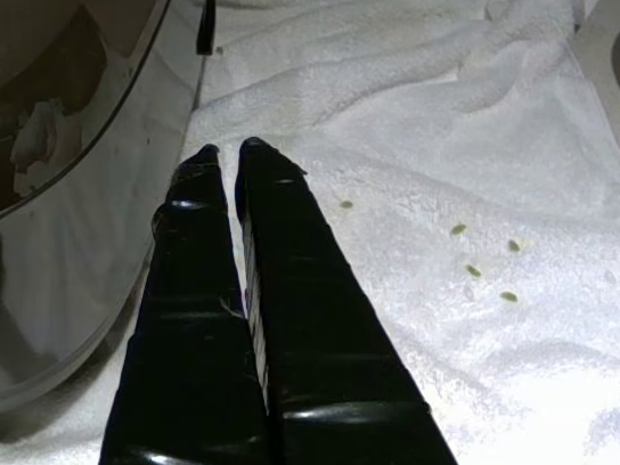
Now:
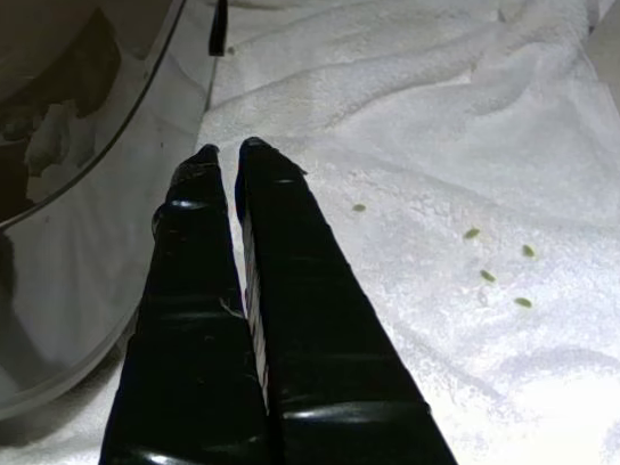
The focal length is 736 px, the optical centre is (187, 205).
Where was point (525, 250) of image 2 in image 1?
[511, 245]
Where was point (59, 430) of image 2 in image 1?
[49, 426]
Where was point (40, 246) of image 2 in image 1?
[28, 241]
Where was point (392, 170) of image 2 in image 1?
[380, 167]
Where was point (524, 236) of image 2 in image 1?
[510, 231]
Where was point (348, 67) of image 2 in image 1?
[336, 66]
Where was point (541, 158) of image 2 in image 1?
[528, 155]
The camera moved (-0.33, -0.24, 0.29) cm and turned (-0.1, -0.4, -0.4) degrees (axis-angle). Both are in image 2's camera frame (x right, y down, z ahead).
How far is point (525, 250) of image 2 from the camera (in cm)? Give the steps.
In image 1: (511, 245)
Lens distortion: small
Corrected for the turn = (511, 245) rotated by (0.1, 0.4, 0.4) degrees = (517, 246)
Shift in x = 517 - 525 = -8 px, too small to triangulate
Estimated depth: about 40.4 cm
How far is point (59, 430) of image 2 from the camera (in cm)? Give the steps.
In image 1: (49, 426)
Lens distortion: small
Corrected for the turn = (49, 426) rotated by (0.1, 0.4, 0.4) degrees = (53, 423)
Shift in y = 423 - 430 = -7 px, too small to triangulate
Estimated depth: about 32.4 cm
